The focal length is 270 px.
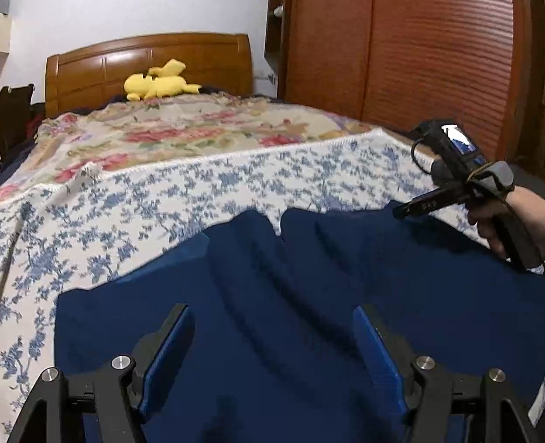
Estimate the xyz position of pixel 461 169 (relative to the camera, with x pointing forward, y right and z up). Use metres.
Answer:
(0.245, 0.211, 0.063)

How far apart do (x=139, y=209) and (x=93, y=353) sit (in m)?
0.263

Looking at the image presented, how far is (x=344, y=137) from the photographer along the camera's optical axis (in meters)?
0.761

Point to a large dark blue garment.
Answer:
(323, 262)

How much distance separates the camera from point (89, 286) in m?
0.237

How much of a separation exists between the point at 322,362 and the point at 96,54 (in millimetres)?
1952

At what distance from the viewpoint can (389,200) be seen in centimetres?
46.6

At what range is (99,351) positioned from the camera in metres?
0.165

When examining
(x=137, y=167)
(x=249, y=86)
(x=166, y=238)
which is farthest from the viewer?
(x=249, y=86)

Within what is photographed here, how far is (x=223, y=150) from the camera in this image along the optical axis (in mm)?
670

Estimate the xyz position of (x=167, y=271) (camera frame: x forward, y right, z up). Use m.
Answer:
(0.262, -0.110, -0.050)

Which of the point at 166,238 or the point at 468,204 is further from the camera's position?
the point at 166,238

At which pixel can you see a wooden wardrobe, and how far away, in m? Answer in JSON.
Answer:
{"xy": [411, 35], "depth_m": 0.763}

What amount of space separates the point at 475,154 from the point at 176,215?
0.422 meters

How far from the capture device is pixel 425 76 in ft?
2.586

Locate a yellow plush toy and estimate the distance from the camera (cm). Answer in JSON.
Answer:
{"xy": [158, 83], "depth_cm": 133.8}

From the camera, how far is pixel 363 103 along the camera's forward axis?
1.095 m

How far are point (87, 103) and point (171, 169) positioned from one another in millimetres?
1348

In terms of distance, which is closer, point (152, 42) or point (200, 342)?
point (200, 342)

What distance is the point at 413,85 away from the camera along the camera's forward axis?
844 mm
